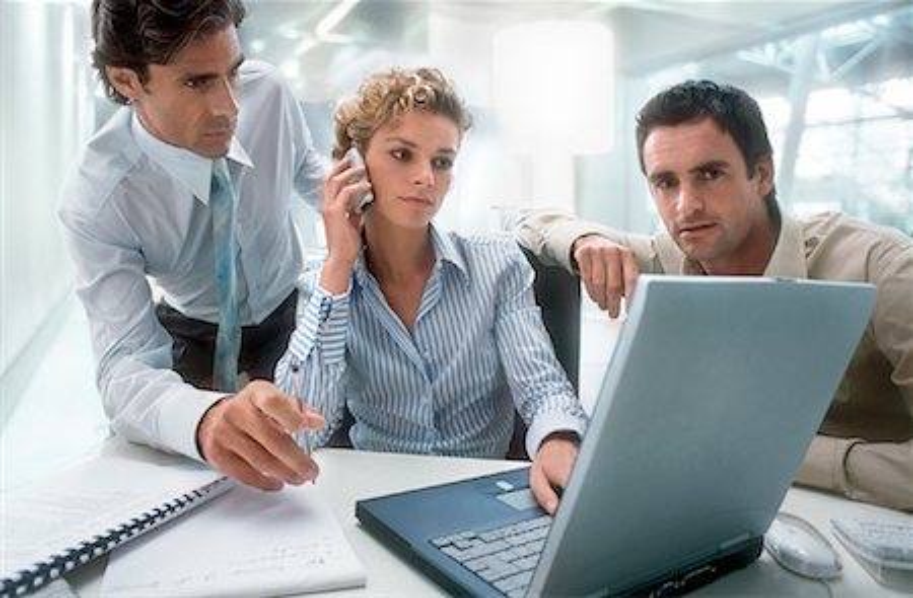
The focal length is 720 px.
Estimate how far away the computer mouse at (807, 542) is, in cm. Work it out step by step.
Endpoints: (768, 530), (841, 572)
True size ≈ 7.6 cm
Size in pixels = √((841 - 768)² + (572 - 530)²) = 84 px
Depth = focal length · true size / size in pixels = 720 · 7.6 / 84 = 65.1 cm
